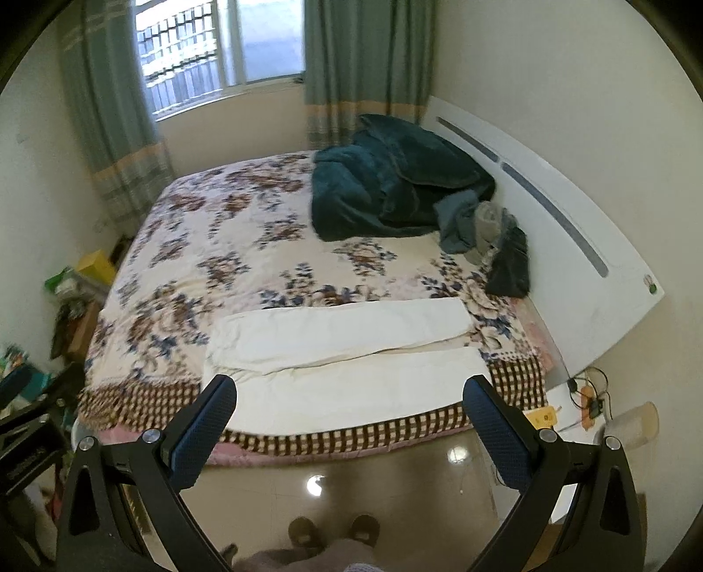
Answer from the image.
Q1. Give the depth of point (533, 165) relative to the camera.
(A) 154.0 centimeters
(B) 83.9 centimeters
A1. (B)

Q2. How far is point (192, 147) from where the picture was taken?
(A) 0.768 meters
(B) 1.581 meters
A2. (B)

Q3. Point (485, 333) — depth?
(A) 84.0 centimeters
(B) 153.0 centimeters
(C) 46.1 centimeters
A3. (A)

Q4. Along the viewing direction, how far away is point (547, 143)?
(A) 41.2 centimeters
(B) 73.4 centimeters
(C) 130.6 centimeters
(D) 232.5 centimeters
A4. (B)

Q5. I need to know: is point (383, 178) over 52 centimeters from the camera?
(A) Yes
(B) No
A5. (A)

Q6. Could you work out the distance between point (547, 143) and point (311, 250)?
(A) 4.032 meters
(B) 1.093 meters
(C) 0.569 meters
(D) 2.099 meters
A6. (B)

